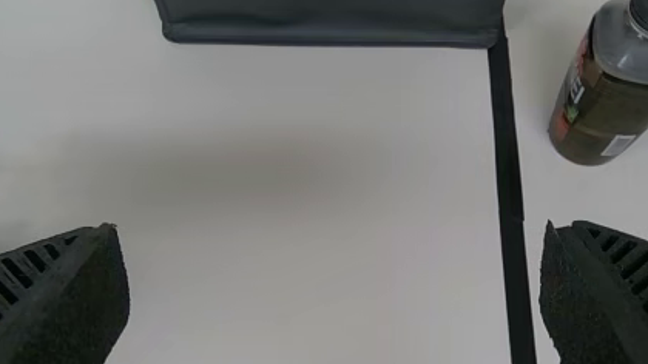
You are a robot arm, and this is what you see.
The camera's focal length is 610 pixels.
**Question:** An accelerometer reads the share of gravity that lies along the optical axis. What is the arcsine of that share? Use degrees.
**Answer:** 64

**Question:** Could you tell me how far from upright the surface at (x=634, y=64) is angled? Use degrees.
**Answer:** 37

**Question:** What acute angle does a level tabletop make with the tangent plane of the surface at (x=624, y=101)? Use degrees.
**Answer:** 87

